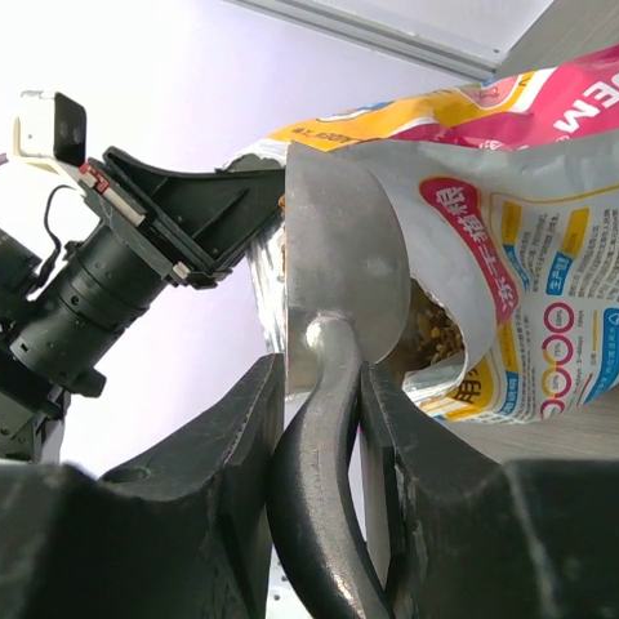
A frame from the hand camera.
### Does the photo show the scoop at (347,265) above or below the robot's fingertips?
In the photo, the scoop at (347,265) is above the robot's fingertips.

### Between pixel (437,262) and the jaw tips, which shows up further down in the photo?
The jaw tips are further down in the photo.

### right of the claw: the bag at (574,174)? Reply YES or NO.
YES.

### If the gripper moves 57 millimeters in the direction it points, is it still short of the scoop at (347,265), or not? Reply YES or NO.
NO.

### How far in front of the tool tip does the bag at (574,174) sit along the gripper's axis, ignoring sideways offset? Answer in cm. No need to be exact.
Around 13 centimeters forward.

